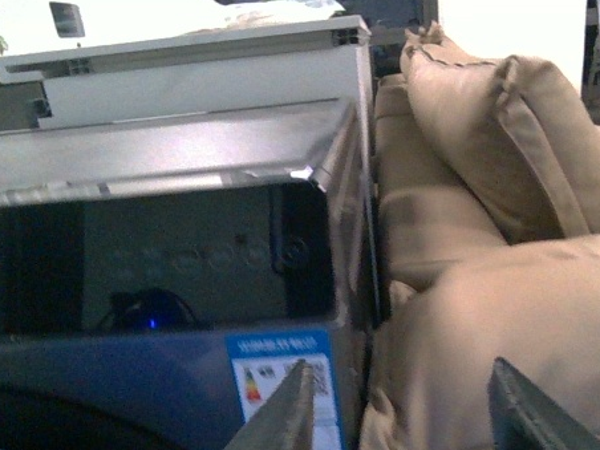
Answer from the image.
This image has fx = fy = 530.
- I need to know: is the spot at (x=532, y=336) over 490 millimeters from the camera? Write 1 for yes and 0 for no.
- 0
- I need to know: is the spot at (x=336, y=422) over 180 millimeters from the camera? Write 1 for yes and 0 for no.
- 1
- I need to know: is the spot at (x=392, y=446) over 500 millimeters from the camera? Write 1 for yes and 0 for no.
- 0
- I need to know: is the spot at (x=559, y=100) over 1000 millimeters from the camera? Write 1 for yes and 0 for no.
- 0
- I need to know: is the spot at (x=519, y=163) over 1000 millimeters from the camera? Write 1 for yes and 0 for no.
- 0
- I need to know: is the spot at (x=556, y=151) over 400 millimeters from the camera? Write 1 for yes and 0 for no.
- 1
